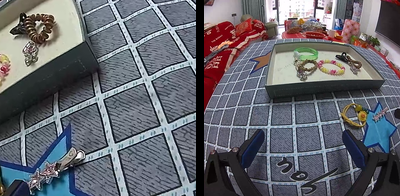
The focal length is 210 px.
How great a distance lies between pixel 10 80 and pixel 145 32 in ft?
0.51

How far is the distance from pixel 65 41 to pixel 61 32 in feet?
0.07

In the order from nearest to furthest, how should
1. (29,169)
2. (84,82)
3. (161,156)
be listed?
(161,156)
(29,169)
(84,82)

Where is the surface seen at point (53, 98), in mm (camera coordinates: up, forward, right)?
(0, 189, -40)

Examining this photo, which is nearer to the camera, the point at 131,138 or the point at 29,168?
the point at 131,138

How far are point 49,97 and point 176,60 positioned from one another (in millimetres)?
116

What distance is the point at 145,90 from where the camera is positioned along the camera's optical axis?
6.13 inches

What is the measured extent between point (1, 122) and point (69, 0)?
191mm

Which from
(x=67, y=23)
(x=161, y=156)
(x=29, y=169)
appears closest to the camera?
(x=161, y=156)

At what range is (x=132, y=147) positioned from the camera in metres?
0.14

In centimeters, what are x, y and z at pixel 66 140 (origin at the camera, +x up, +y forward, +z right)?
(-3.3, 16.1, -2.5)

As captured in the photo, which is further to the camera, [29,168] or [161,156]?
[29,168]

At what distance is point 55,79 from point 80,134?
5.3cm

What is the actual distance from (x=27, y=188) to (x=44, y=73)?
0.09 meters

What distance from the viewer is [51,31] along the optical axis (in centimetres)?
22.8

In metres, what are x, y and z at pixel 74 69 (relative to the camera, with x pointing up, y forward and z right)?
(0.024, 0.176, -0.020)

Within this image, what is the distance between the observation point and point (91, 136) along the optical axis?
0.507 ft

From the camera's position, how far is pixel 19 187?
0.10m

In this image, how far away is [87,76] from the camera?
187 millimetres

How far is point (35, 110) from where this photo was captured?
0.621ft

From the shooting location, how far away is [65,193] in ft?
0.46

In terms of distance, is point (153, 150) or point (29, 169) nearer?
point (153, 150)

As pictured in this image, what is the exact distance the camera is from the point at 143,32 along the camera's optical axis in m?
0.19
